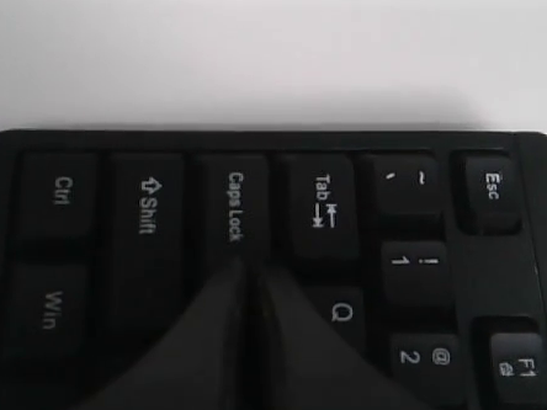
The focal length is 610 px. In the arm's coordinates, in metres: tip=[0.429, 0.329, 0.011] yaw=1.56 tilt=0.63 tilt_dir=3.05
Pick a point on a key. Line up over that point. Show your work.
Key: pixel (145, 225)
Spot straight below the gripper: (240, 334)
Gap right in the picture ≈ -0.021 m
Gap up in the picture ≈ 0.022 m
Picture right, in the arm's axes = (cos(yaw), sin(yaw)) = (cos(1.56), sin(1.56)) = (0.011, 1.000)
Picture up, in the arm's axes = (-sin(yaw), cos(yaw)) = (-1.000, 0.011)
Move = gap right * picture right + gap up * picture up = -0.021 * (0.011, 1.000) + 0.022 * (-1.000, 0.011) = (-0.022, -0.021) m
Goal = tip + move = (0.429, 0.329) + (-0.022, -0.021) = (0.407, 0.308) m
Distance to move = sqrt((-0.022)^2 + (-0.021)^2) = 0.030 m
Lined up before moving (within 0.02 m)? 0.030 >= 0.02, so no
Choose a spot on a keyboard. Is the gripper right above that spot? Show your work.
Keyboard: pixel (428, 244)
Spot straight below the gripper: (240, 334)
Gap right in the picture ≈ 0.039 m
Gap up in the picture ≈ 0.019 m
Picture right, in the arm's axes = (cos(yaw), sin(yaw)) = (cos(1.56), sin(1.56)) = (0.011, 1.000)
Picture up, in the arm's axes = (-sin(yaw), cos(yaw)) = (-1.000, 0.011)
Move = gap right * picture right + gap up * picture up = 0.039 * (0.011, 1.000) + 0.019 * (-1.000, 0.011) = (-0.019, 0.039) m
Goal = tip + move = (0.429, 0.329) + (-0.019, 0.039) = (0.410, 0.368) m
Distance to move = sqrt((-0.019)^2 + 0.039^2) = 0.043 m
Lined up (within 0.02 m)? 0.043 >= 0.02, so no
